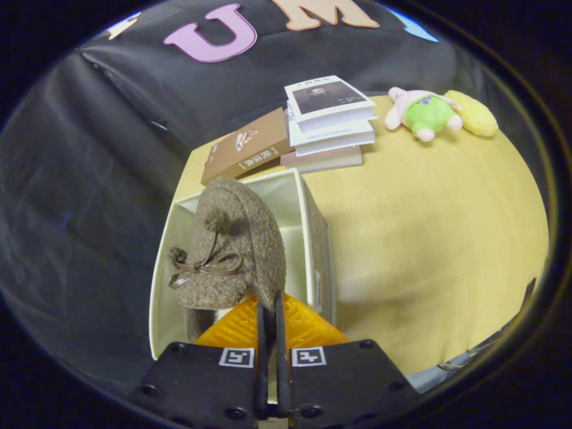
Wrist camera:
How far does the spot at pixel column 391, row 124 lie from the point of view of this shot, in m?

0.367

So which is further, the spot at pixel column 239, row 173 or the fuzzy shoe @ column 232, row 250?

spot at pixel column 239, row 173

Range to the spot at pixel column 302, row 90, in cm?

42.9

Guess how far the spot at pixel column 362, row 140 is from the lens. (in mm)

335

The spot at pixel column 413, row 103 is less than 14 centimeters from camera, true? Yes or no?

No.

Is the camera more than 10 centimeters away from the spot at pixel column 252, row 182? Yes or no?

Yes.

